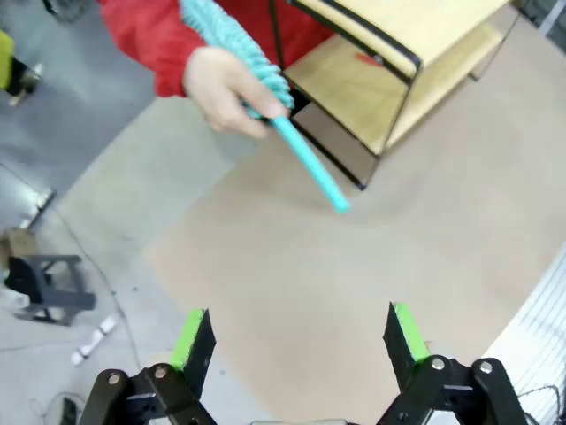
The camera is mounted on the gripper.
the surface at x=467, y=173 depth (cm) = 57
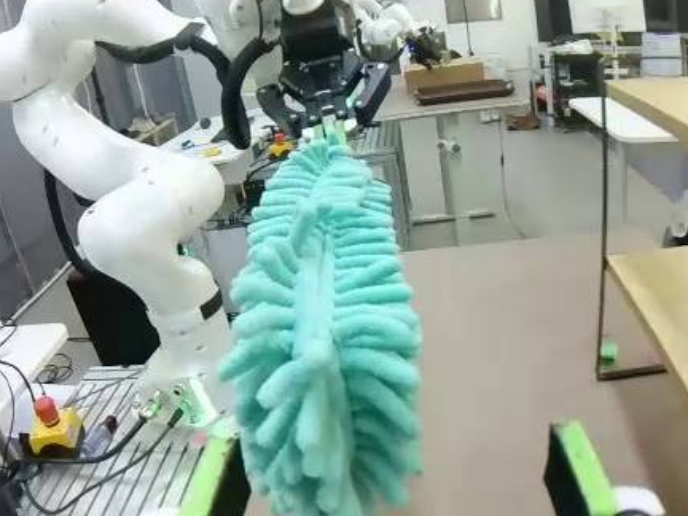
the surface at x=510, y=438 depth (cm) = 56
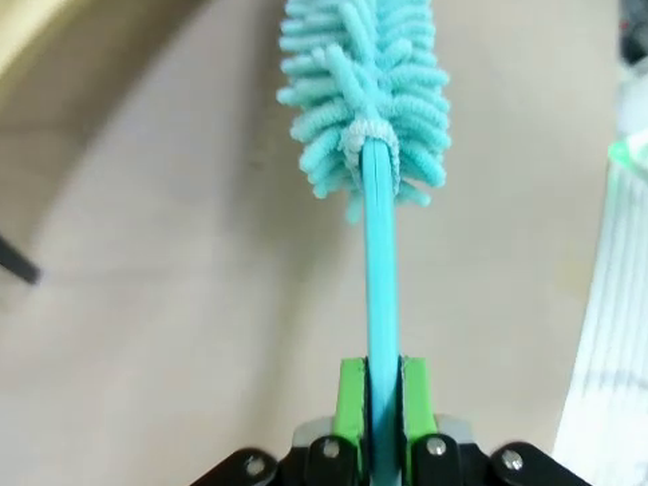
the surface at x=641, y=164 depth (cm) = 66
